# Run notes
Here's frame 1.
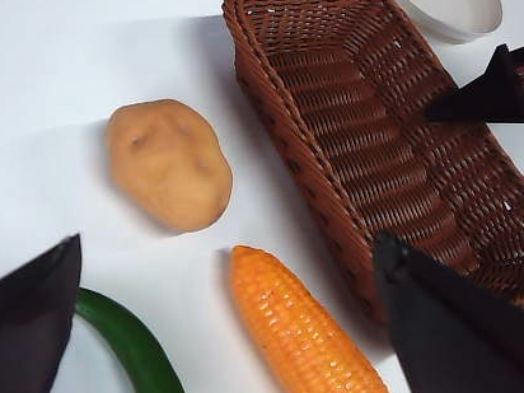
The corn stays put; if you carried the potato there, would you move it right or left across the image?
right
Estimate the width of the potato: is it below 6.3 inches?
yes
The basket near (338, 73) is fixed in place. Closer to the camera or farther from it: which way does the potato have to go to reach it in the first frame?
farther
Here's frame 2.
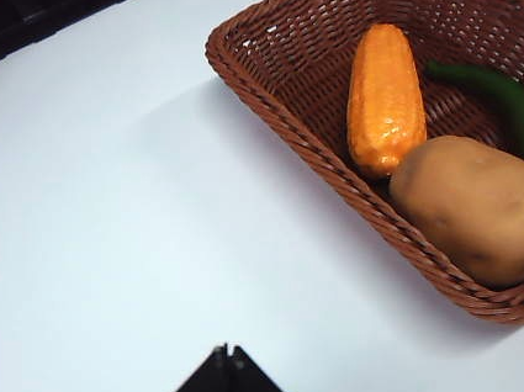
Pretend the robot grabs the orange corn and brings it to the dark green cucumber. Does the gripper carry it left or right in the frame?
right
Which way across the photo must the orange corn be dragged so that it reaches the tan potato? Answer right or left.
right
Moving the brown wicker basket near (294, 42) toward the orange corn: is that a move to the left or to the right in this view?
right
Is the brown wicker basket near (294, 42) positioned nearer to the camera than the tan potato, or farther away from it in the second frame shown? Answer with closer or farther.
farther
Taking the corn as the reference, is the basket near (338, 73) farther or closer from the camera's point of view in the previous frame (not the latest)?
farther
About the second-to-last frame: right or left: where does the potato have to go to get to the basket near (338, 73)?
right
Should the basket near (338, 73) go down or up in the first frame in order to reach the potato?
down
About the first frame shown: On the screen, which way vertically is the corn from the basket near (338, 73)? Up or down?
down
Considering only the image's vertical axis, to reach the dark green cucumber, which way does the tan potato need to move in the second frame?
up
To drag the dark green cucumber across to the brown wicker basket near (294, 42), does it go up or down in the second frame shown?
up
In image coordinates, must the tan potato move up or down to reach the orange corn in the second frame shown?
up
